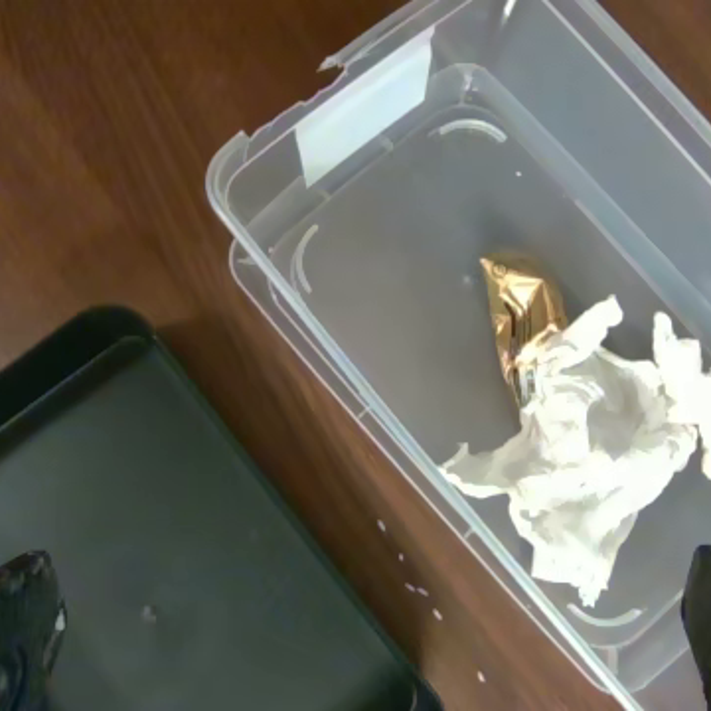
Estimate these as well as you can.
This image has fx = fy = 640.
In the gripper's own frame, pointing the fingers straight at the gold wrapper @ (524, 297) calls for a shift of 7.5 cm right and 4.6 cm down.
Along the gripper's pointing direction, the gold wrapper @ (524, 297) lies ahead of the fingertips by 24.2 cm.
